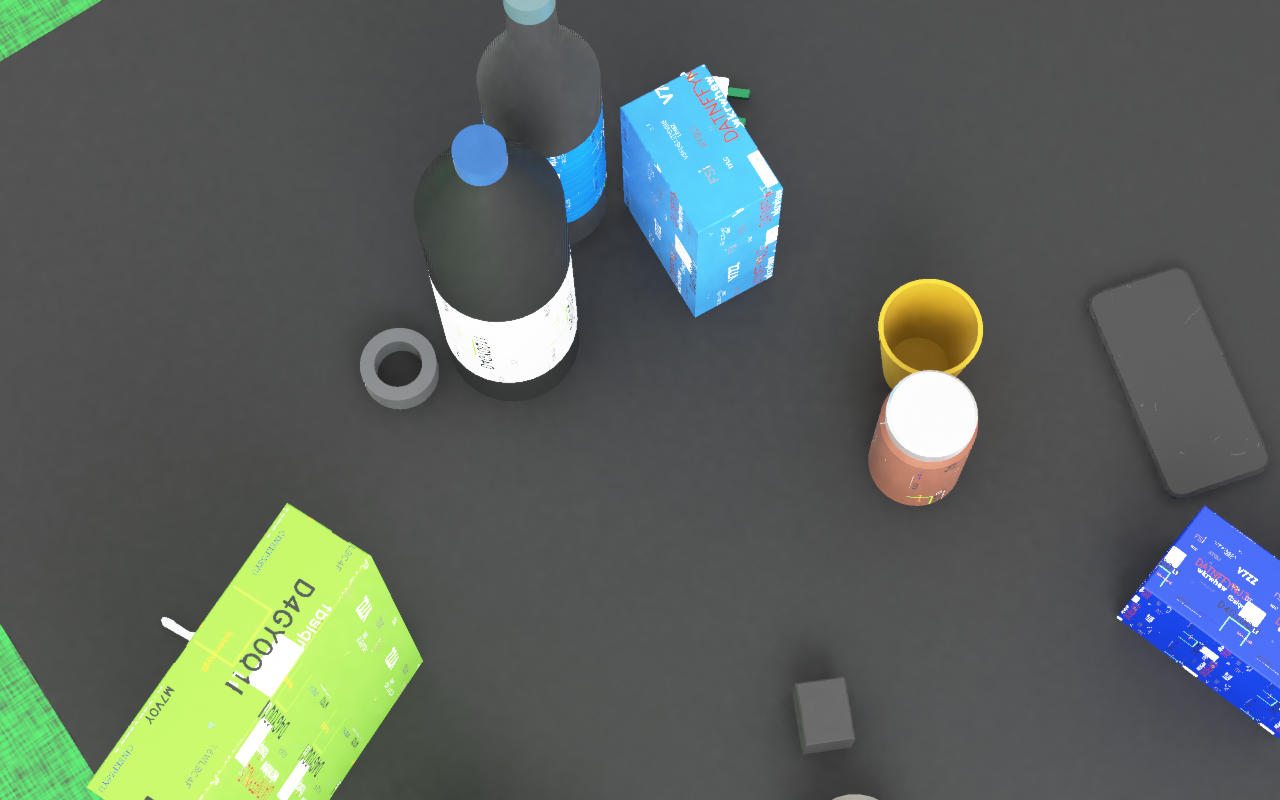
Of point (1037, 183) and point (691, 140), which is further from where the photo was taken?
point (1037, 183)

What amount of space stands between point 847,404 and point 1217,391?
0.24 m

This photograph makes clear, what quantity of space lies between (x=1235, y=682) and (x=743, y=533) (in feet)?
1.07

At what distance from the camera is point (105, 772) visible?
118.7 centimetres

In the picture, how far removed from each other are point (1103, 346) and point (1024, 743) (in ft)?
0.90

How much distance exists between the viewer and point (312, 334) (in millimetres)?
1557

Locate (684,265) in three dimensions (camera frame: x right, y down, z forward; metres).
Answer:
(0.029, -0.088, 1.501)

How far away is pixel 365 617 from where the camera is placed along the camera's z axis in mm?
1285

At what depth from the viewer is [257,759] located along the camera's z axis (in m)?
1.24

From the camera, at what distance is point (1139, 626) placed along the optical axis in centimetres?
147.3

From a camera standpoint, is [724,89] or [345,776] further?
[724,89]

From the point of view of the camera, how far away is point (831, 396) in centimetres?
153.9

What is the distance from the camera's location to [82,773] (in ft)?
7.54

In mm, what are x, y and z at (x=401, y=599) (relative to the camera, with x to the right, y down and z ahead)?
(-155, 130, 1500)

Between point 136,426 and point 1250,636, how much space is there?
0.73 metres

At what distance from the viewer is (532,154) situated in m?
1.33
